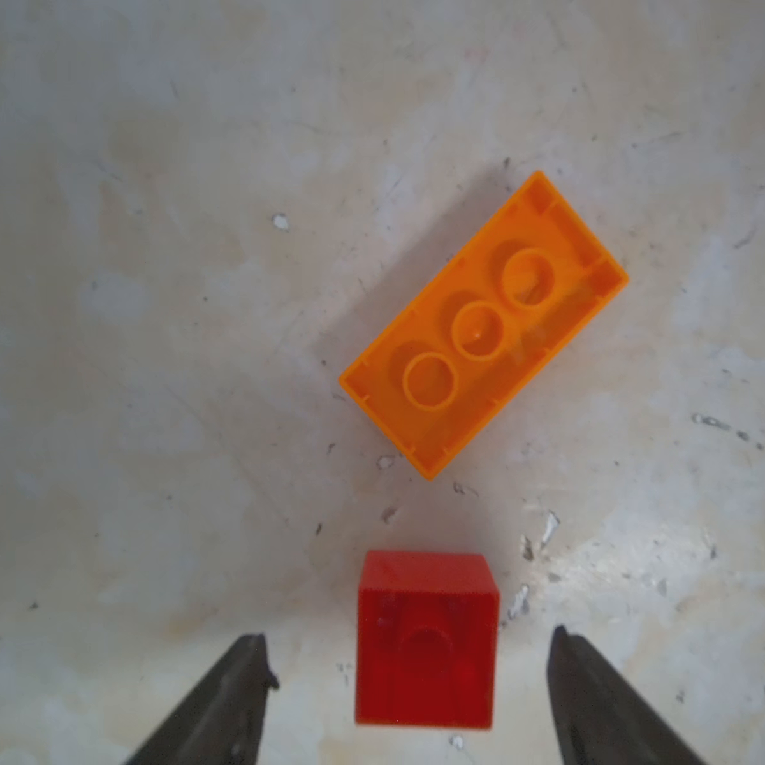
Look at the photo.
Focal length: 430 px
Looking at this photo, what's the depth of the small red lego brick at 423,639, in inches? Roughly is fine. Around 4 in.
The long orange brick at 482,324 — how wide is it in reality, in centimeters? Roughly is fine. 3 cm, roughly.
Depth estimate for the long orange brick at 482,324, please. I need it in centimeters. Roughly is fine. The depth is 10 cm.
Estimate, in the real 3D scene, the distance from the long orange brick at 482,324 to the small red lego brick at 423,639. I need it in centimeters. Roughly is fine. Looks like 7 cm.
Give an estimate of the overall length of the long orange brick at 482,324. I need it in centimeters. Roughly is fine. Looks like 6 cm.
